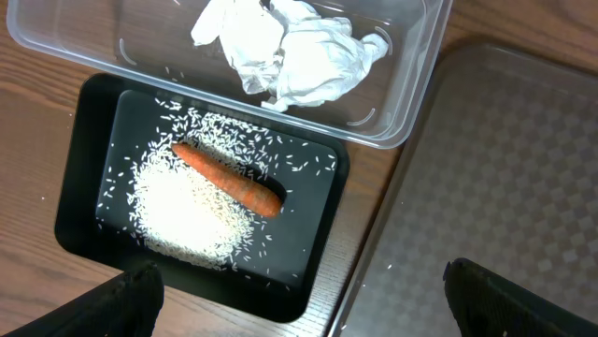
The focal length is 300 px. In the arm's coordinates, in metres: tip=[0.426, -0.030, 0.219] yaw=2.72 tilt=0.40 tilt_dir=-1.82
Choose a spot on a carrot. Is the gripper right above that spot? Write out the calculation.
Carrot: pixel (248, 192)
Where the gripper would land: (316, 187)
Gap right in the picture ~ -0.066 m
Gap up in the picture ~ -0.003 m
Picture right, in the arm's axes = (cos(yaw), sin(yaw)) = (cos(2.72), sin(2.72)) = (-0.912, 0.409)
Picture up, in the arm's axes = (-sin(yaw), cos(yaw)) = (-0.409, -0.912)
Move = gap right * picture right + gap up * picture up = -0.066 * (-0.912, 0.409) + (-0.003) * (-0.409, -0.912) = (0.061, -0.024) m
Goal = tip + move = (0.426, -0.030) + (0.061, -0.024) = (0.487, -0.054) m
Length of the move = sqrt(0.061**2 + (-0.024)**2) = 0.066 m
Lined up (within 0.02 m)? 0.066 >= 0.02, so no
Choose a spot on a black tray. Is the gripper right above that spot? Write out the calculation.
Black tray: pixel (119, 111)
Where the gripper would land: (316, 187)
Gap right in the picture ~ -0.219 m
Gap up in the picture ~ 0.079 m
Picture right, in the arm's axes = (cos(yaw), sin(yaw)) = (cos(2.72), sin(2.72)) = (-0.912, 0.409)
Picture up, in the arm's axes = (-sin(yaw), cos(yaw)) = (-0.409, -0.912)
Move = gap right * picture right + gap up * picture up = -0.219 * (-0.912, 0.409) + 0.079 * (-0.409, -0.912) = (0.167, -0.162) m
Goal = tip + move = (0.426, -0.030) + (0.167, -0.162) = (0.593, -0.192) m
Length of the move = sqrt(0.167**2 + (-0.162)**2) = 0.233 m
Lined up (within 0.02 m)? 0.233 >= 0.02, so no
